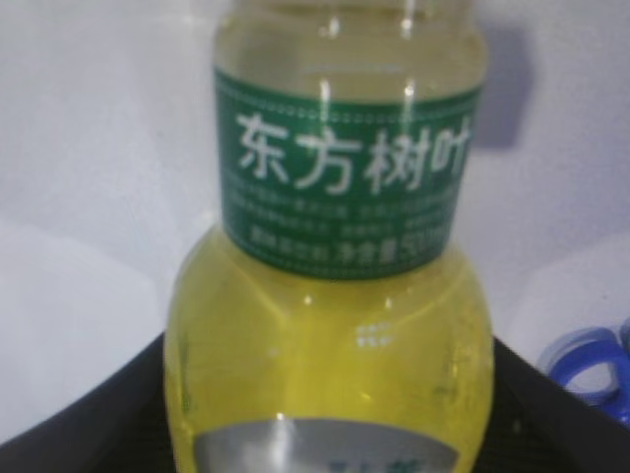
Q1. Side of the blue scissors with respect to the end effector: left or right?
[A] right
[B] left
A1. A

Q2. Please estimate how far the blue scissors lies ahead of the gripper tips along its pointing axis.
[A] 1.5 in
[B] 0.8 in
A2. B

